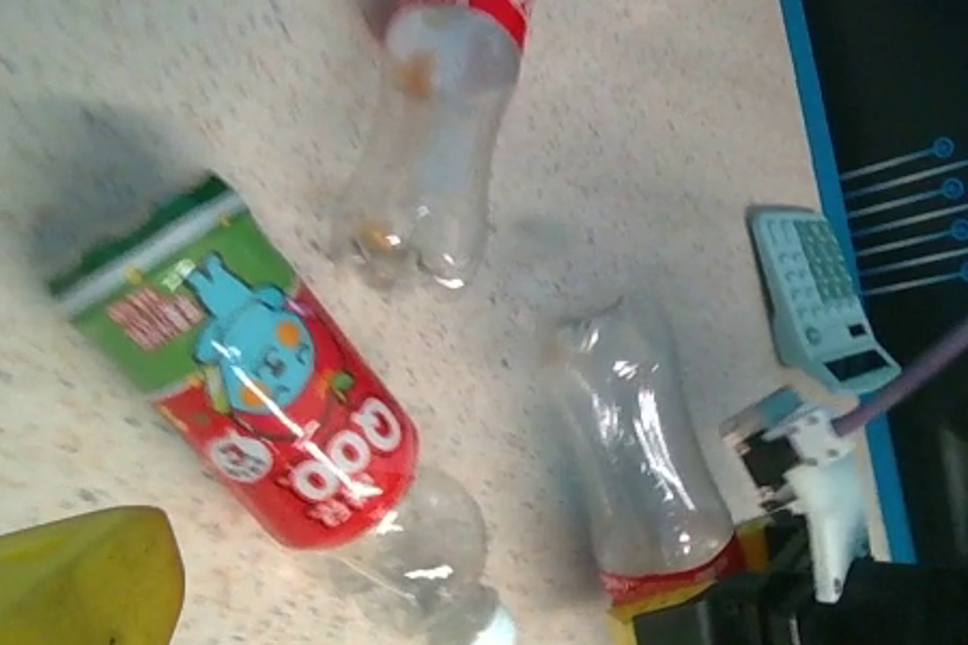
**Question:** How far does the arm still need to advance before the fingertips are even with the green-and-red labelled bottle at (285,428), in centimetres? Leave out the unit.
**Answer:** 13.5

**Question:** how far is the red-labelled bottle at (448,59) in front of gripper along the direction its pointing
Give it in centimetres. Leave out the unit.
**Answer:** 28.7

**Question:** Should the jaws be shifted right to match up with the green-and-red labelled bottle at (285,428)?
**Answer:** No

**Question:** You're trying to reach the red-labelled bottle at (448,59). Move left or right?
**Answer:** left

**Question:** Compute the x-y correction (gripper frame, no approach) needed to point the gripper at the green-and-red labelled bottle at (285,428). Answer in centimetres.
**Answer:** left: 9.5; down: 9.3

